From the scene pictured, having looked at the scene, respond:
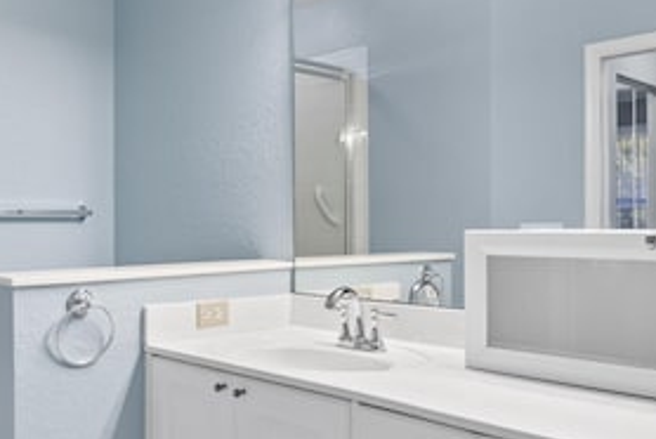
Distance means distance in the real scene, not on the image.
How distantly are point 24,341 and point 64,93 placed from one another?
1.44 m

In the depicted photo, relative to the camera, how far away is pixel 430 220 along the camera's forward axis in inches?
73.0

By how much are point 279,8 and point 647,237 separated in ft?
4.30

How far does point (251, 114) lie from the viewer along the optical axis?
237 cm

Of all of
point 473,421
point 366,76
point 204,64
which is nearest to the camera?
point 473,421

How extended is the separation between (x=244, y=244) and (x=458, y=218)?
0.84m

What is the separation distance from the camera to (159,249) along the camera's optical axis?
8.85ft

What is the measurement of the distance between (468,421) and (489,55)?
0.91 metres

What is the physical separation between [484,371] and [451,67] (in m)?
0.73

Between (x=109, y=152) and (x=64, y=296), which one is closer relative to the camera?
(x=64, y=296)

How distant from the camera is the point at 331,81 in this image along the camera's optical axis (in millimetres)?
2126

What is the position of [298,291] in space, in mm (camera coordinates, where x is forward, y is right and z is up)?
(2149, -94, -209)

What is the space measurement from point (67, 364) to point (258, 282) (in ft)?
2.00

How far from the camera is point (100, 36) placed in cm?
289

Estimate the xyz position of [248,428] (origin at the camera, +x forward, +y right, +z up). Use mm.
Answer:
(1519, -169, -433)

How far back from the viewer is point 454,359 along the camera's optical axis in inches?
66.8

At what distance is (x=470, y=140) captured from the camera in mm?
1795

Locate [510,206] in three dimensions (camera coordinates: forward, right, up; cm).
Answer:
(169, 39, 3)

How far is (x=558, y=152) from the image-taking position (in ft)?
5.37

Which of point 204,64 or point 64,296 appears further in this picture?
point 204,64

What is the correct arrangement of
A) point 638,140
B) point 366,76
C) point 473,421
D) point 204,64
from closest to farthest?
point 473,421
point 638,140
point 366,76
point 204,64

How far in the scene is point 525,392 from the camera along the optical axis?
4.58 feet
